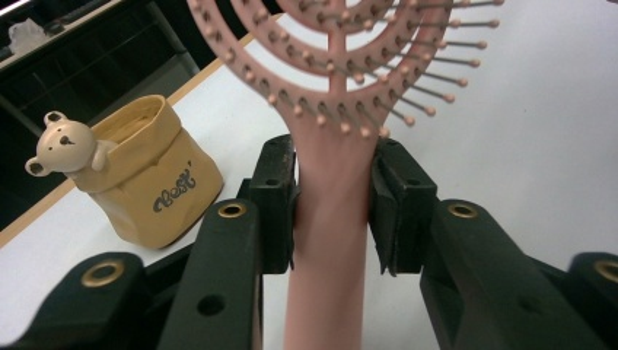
(1) What's nearer the camera in this picture, the spot at 79,244 or the spot at 338,142?
Solution: The nearer one is the spot at 338,142.
(2) What's nearer the camera in this picture, the spot at 306,118 or the spot at 50,236?
Solution: The nearer one is the spot at 306,118.
(3) What's nearer the camera in this picture, the spot at 18,325 or the spot at 306,171?
Solution: The nearer one is the spot at 306,171.
(4) From the spot at 338,142, how far is the spot at 306,118?
Solution: I get 0.011 m.
